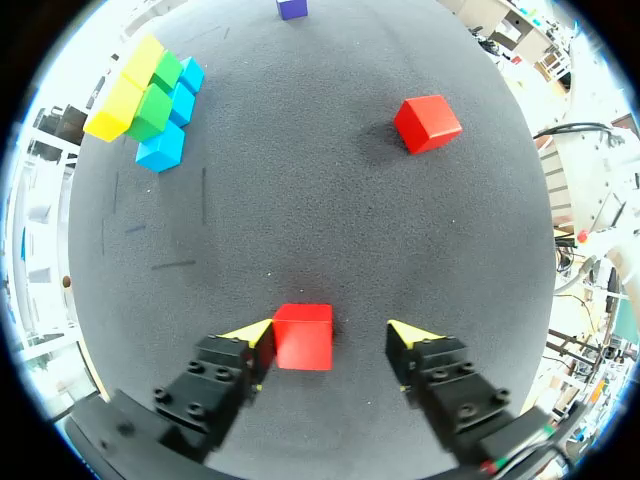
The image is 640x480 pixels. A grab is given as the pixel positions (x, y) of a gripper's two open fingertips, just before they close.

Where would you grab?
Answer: [[404, 93], [443, 175]]

